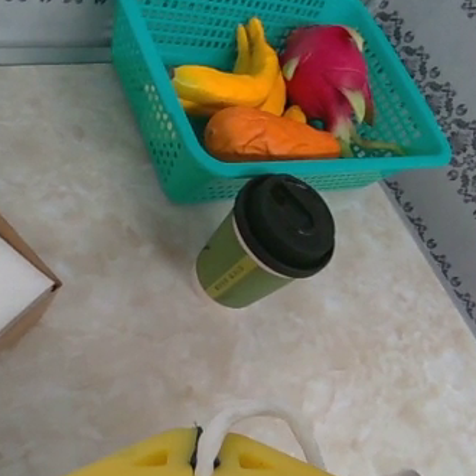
Q1. In this photo, with respect to the teal basket at pixel <182, 3>, does the black lid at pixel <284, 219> appear left or right?
A1. Right.

Q2. Is the black lid narrow enough to fit between fingers with a 8 in opening? Yes or no?
A2. Yes.

Q3. In the image, should the teal basket at pixel <182, 3> move up or down to reach the black lid?
A3. Down.

